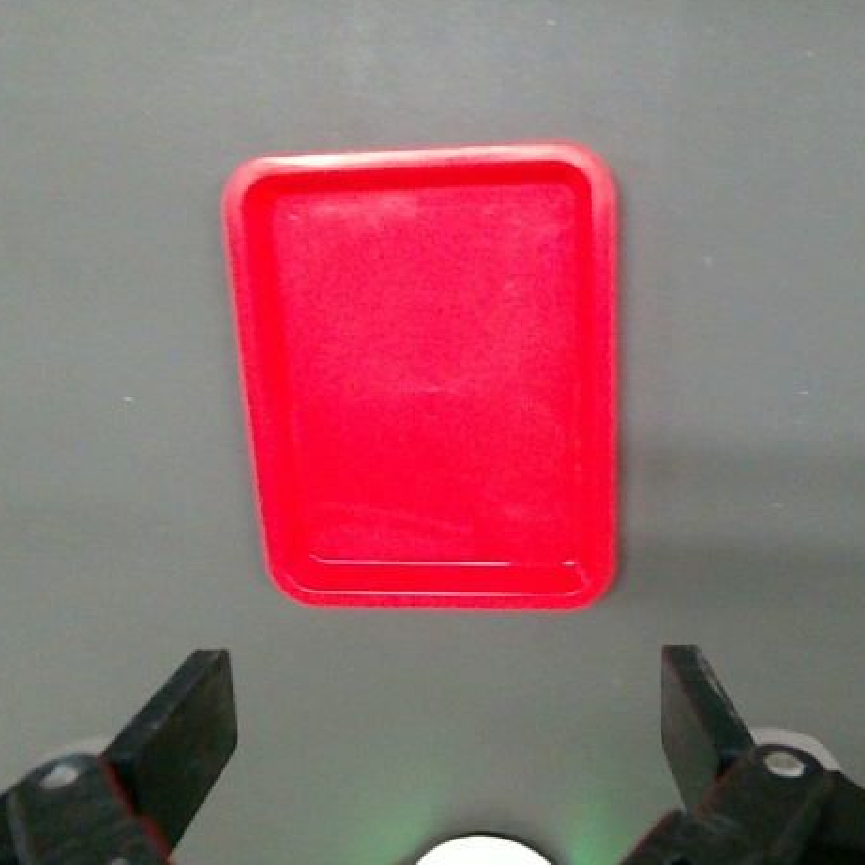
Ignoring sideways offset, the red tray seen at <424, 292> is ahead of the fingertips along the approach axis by 38 cm.
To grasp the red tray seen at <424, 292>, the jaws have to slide left.
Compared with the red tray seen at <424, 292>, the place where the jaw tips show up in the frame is lower.
